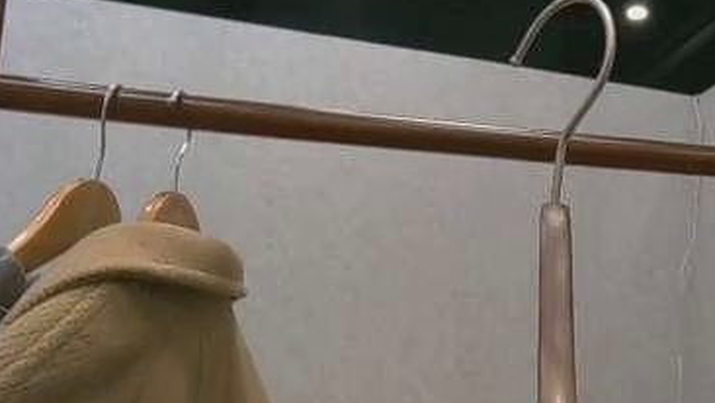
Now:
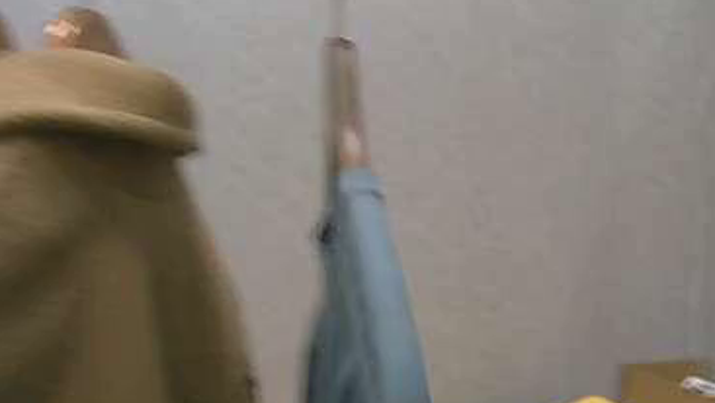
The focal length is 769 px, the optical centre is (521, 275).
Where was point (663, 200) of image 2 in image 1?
[646, 363]
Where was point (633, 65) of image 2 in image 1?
[622, 237]
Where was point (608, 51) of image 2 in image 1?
[599, 224]
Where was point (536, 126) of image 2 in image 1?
[529, 288]
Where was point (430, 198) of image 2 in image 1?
[426, 350]
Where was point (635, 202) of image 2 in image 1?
[620, 364]
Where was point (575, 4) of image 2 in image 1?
[570, 181]
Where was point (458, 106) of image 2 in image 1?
[457, 266]
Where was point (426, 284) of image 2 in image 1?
out of view
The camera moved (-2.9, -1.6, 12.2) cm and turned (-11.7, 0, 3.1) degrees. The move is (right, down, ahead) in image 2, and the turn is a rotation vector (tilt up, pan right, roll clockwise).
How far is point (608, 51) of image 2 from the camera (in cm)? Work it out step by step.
In image 1: (599, 224)
Lens distortion: small
Corrected for the turn = (599, 224) rotated by (11.7, 0, -3.1) degrees = (594, 58)
Parallax in x = 594 - 608 = -14 px
Pixels from centre = 594 - 521 = 73 px
Depth = (focal length * move right - pixels from centre * move ahead) / parallax = (769 * (-2.9) - 73 * 12.2) / (-14) = (-2230.1 - 890.6) / (-14) = -3120.7 / (-14) = 222.9 cm
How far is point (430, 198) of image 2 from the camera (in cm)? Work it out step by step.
In image 1: (426, 350)
Lens distortion: small
Corrected for the turn = (426, 350) rotated by (11.7, 0, -3.1) degrees = (426, 198)
Parallax in x = 426 - 430 = -4 px, too small to triangulate
Estimated depth ≈ 209.8 cm
